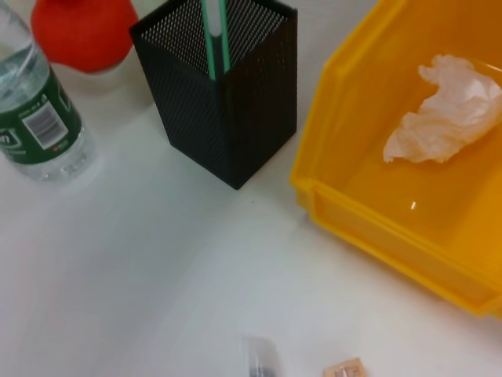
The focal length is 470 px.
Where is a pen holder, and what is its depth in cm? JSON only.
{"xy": [227, 118], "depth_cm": 27.9}
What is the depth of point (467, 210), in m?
0.318
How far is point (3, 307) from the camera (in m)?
0.308
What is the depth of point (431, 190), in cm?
32.8
